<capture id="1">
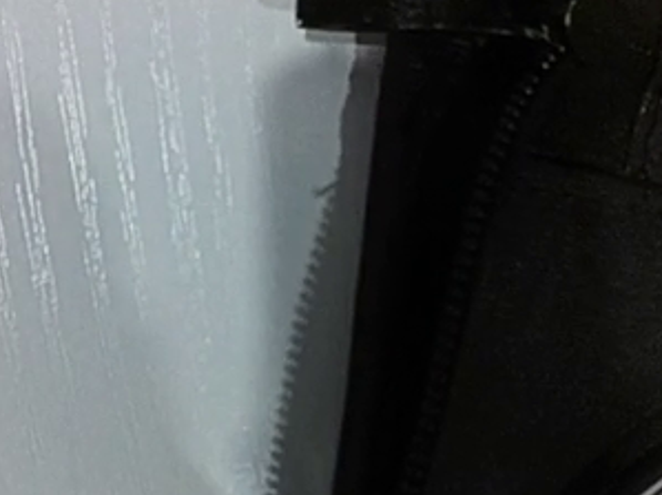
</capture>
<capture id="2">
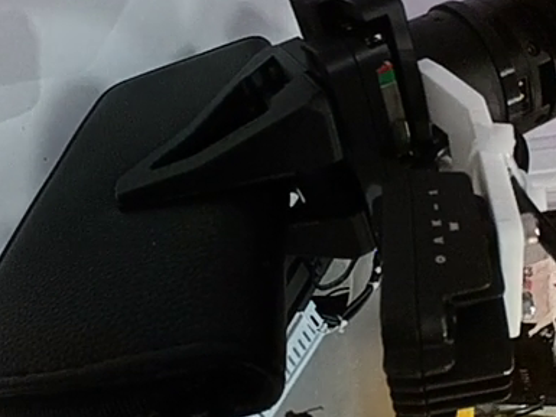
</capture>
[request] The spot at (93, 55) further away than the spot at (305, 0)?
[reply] yes
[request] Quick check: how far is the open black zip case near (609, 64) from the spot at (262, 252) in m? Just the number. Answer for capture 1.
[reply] 0.048
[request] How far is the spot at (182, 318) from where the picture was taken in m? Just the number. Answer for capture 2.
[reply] 0.113
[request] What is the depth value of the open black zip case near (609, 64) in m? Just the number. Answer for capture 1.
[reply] 0.088
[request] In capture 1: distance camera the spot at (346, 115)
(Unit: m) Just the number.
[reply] 0.085
